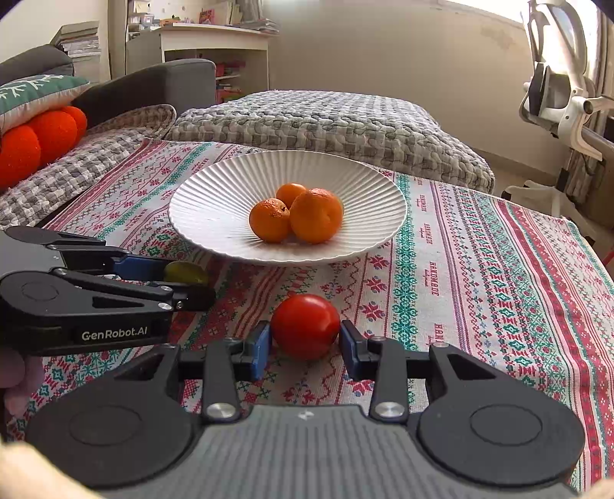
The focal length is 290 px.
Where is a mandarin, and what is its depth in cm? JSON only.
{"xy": [316, 213], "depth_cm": 20.5}
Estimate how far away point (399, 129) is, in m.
0.399
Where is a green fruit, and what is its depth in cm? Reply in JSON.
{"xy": [186, 272], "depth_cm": 18.6}
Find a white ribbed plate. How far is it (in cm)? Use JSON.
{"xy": [210, 208], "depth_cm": 25.2}
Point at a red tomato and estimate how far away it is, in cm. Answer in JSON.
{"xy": [306, 323], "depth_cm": 12.9}
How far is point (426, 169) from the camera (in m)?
0.389
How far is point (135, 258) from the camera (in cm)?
17.2
